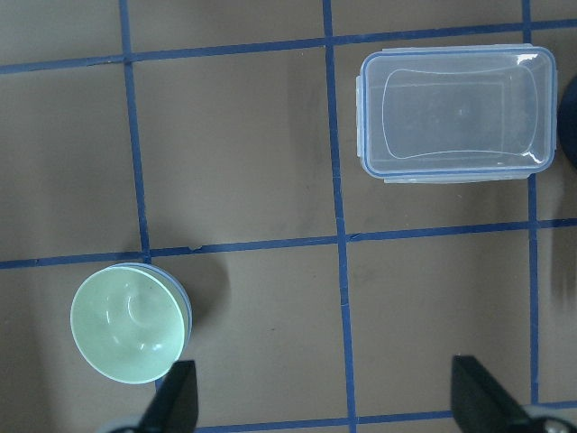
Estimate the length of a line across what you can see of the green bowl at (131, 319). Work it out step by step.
Physical size ≈ 13.3 cm
Edge pixels: (70, 323), (189, 323)
Size in the image = 189 − 70 = 119 px
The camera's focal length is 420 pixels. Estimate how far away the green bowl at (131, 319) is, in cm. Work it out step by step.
Depth = focal length × physical size ÷ size in the image = 420 × 13.3 ÷ 119 = 46.9 cm
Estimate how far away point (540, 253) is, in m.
0.518
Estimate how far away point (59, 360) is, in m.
0.540
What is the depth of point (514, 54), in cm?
42.3
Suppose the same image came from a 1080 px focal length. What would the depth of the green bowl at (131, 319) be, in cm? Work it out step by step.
Depth = focal length × physical size ÷ size in the image = 1080 × 13.3 ÷ 119 = 120.7 cm
